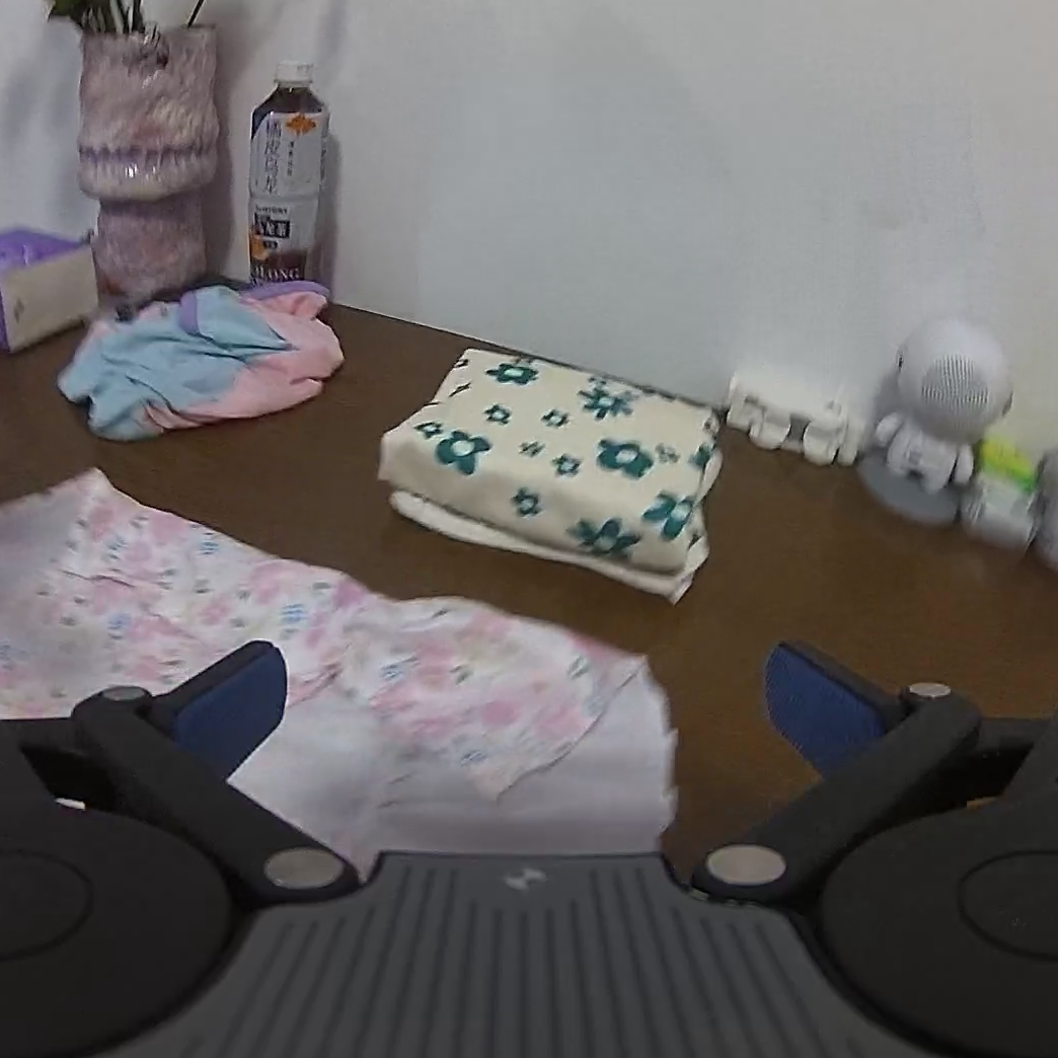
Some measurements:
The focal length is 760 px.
Question: Wider than 78 millimeters? I mean the cream floral cloth near <593, 467>. (Y/N)
Answer: Y

Question: i need the depth for the cream floral cloth near <593, 467>
Answer: 377 millimeters

Question: How far is the tissue box near <13, 289> to the cream floral cloth near <593, 467>?
Answer: 462 millimeters

